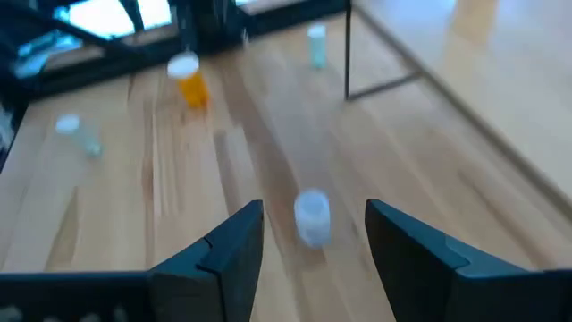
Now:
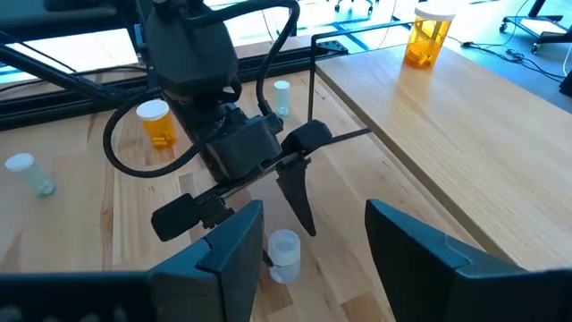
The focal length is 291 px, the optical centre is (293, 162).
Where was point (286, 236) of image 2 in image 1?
[319, 194]
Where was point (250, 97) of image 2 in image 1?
[282, 47]
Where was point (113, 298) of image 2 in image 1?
on the gripper
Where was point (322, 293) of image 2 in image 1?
[359, 254]
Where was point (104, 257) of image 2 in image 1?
[146, 212]
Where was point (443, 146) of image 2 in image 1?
[512, 86]
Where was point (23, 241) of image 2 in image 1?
[79, 196]
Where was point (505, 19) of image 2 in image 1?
out of view
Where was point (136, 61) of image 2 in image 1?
[169, 18]
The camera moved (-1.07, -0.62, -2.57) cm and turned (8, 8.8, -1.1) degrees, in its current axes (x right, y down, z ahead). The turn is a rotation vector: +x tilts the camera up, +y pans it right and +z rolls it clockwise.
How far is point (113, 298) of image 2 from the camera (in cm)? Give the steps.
Match in image 1: it moves with the camera, so can't triangulate
Depth by eye ≈ 3.5 cm
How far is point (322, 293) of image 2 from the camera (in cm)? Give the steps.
Match in image 1: (359, 254)
Lens distortion: small
Without the rotation = (359, 254) rotated by (-8, -8.8, 1.1) degrees = (313, 299)
Parallax in x = 313 − 322 = -9 px, too small to triangulate
Depth by eye ≈ 30.6 cm
